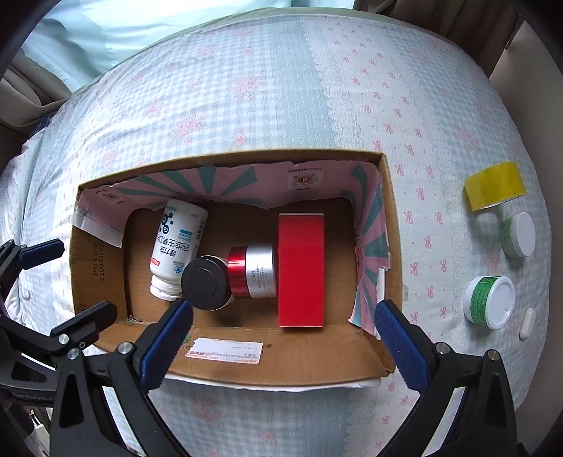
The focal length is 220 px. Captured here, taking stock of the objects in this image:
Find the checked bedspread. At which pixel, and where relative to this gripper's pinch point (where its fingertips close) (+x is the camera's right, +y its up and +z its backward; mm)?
[246,105], offset (-47, 211, -118)

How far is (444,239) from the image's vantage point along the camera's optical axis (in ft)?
0.711

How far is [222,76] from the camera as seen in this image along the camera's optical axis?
0.255 meters

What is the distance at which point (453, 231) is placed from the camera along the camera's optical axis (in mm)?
216

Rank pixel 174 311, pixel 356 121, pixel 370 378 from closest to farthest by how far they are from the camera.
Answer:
pixel 174 311
pixel 370 378
pixel 356 121

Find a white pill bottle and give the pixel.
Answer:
(175, 242)

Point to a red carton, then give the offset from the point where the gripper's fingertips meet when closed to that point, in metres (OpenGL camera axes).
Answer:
(301,270), offset (0.017, 0.006, -0.059)

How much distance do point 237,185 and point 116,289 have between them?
0.726 ft

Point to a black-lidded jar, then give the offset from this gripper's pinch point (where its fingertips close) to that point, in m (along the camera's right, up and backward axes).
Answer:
(203, 282), offset (-0.074, -0.008, -0.064)

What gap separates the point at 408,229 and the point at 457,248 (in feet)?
0.281

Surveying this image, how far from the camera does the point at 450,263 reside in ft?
0.699

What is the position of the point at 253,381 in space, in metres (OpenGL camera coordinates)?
(-0.020, -0.105, -0.130)

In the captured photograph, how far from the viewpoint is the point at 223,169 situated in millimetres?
160

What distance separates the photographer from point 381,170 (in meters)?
0.141

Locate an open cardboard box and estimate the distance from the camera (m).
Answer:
(316, 352), 0.166 m

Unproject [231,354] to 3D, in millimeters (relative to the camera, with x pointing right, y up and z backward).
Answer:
(-43, -102, -164)

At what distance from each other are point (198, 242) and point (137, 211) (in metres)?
0.118

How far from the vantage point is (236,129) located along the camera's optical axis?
0.246 m

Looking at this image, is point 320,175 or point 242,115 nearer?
point 320,175

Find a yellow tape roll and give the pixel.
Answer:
[494, 189]

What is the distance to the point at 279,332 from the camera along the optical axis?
0.204 m

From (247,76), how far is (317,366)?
36.2 centimetres

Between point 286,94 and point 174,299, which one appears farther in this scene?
point 286,94
